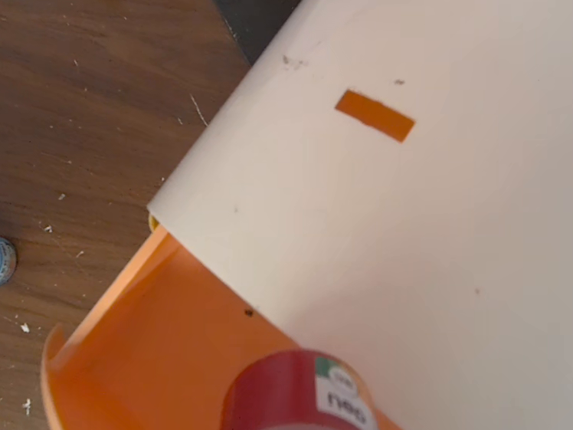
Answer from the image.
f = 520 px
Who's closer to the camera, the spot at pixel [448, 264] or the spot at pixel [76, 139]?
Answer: spot at pixel [448, 264]
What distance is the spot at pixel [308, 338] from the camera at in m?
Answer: 0.129
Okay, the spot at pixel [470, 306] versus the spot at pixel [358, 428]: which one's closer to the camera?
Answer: spot at pixel [358, 428]
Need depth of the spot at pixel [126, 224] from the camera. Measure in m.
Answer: 0.385
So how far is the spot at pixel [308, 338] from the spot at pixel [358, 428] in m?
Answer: 0.035
